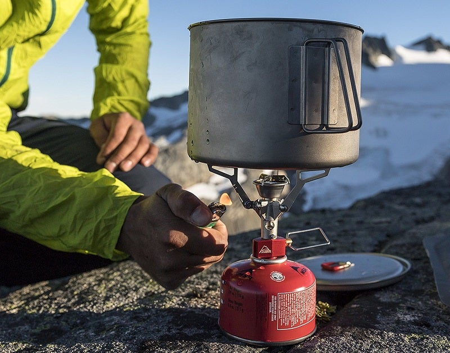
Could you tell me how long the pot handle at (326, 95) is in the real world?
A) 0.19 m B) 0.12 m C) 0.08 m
C)
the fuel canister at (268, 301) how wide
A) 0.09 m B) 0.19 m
A)
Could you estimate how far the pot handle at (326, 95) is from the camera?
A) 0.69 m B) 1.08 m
A)
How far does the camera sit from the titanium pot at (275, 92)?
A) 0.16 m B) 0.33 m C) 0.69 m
C)
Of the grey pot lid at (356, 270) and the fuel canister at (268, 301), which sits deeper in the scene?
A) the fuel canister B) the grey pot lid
B)
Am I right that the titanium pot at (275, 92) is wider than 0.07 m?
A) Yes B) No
A)
